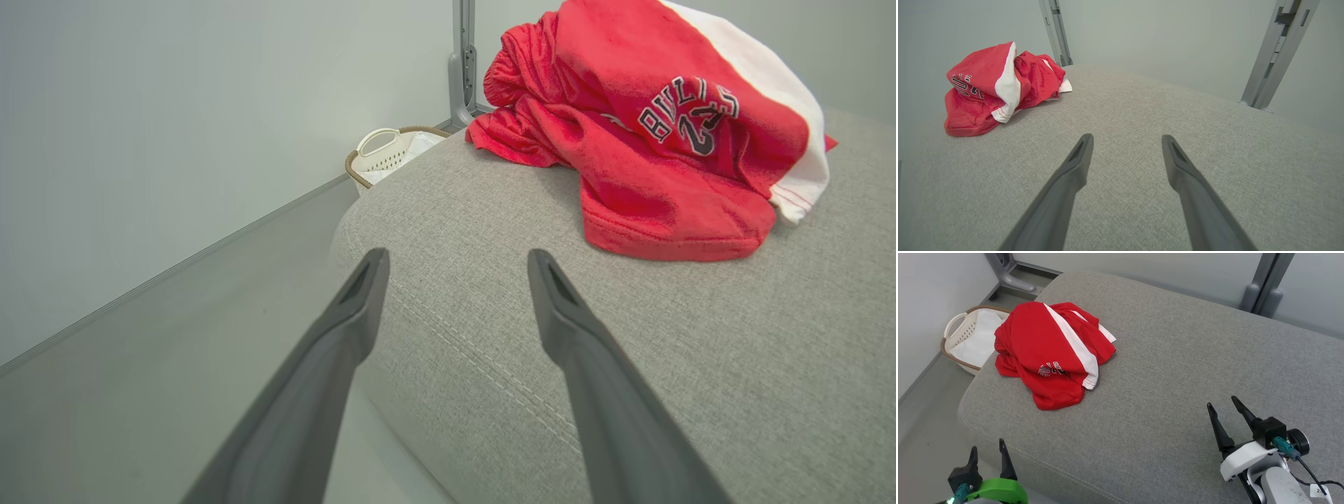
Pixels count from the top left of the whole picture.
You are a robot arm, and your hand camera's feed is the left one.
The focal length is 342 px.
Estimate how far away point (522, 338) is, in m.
0.187
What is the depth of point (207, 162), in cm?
54.2
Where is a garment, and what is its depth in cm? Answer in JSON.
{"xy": [651, 139], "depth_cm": 20.2}
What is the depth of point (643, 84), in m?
0.189
